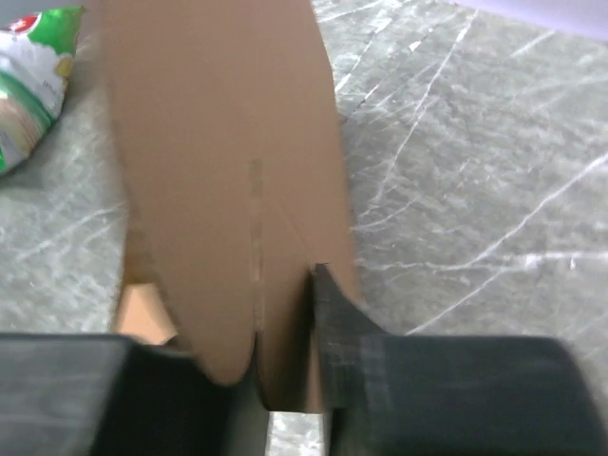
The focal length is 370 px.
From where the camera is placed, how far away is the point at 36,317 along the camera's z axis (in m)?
0.379

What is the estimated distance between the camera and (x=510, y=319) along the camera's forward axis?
0.287 metres

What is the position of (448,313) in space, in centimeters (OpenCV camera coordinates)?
(11.1, 7.0, 29.9)

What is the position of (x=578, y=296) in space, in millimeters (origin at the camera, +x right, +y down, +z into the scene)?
(206, 55, 285)

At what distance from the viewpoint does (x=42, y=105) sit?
497 mm

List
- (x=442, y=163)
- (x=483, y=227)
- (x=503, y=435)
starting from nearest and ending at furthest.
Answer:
1. (x=503, y=435)
2. (x=483, y=227)
3. (x=442, y=163)

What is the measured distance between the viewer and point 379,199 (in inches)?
14.23

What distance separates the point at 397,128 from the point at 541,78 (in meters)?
0.160

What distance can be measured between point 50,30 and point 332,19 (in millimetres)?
376

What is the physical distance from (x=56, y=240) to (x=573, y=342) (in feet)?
1.679

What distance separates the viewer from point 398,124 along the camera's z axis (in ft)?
1.314

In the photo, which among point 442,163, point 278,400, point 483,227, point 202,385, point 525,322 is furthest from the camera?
point 442,163

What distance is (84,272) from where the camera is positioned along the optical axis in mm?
394

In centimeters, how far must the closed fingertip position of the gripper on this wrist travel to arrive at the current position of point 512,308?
22.1

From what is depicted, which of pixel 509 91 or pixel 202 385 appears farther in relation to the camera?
pixel 509 91

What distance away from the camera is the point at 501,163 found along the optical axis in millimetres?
353

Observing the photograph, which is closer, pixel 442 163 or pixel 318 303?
pixel 318 303

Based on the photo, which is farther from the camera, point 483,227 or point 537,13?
point 537,13

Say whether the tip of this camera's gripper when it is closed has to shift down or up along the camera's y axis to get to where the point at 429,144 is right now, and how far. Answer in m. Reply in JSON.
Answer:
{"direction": "up", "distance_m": 0.101}

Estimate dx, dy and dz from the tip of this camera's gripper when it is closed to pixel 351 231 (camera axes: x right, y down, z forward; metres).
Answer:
(0.044, -0.014, 0.202)

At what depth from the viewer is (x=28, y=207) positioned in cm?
45.9

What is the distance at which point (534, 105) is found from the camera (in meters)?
0.376

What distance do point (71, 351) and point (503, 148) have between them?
39.7 cm

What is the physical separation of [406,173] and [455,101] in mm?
107

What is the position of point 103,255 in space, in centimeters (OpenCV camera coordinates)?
(-22.4, 3.1, 40.0)

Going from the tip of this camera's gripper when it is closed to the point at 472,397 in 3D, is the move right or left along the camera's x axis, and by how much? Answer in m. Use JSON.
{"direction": "right", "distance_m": 0.019}

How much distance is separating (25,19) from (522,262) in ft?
2.113
